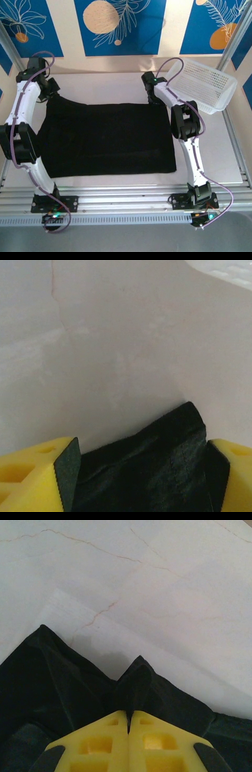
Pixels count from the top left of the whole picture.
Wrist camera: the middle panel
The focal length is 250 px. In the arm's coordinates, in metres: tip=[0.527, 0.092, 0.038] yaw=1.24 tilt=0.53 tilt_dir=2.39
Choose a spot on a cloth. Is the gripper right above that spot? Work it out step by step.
Cloth: at (147, 456)
Spot straight below the gripper: (135, 439)
Gap right in the image ≈ 0.006 m
Gap up in the image ≈ -0.008 m
Image right, in the arm's axes = (cos(yaw), sin(yaw)) = (cos(1.24), sin(1.24)) = (0.325, 0.946)
Image up, in the arm's axes = (-sin(yaw), cos(yaw)) = (-0.946, 0.325)
Move = gap right × image right + gap up × image up = 0.006 × (0.325, 0.946) + (-0.008) × (-0.946, 0.325) = (0.010, 0.003) m
Target = tip + move = (0.527, 0.092) + (0.010, 0.003) = (0.537, 0.095) m
Distance to move = √(0.010² + 0.003²) = 0.010 m
Lined up (within 0.02 m)? 0.010 < 0.02, so yes
